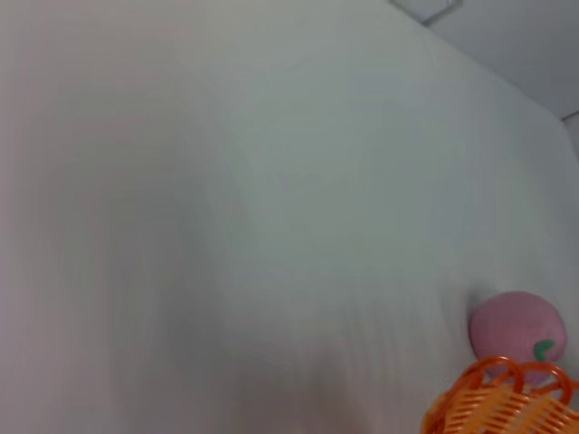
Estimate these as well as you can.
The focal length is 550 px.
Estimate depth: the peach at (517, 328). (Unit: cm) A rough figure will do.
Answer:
Around 35 centimeters
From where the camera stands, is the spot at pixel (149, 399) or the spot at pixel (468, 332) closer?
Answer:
The spot at pixel (149, 399)
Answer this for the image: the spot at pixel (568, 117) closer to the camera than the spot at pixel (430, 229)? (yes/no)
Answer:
No
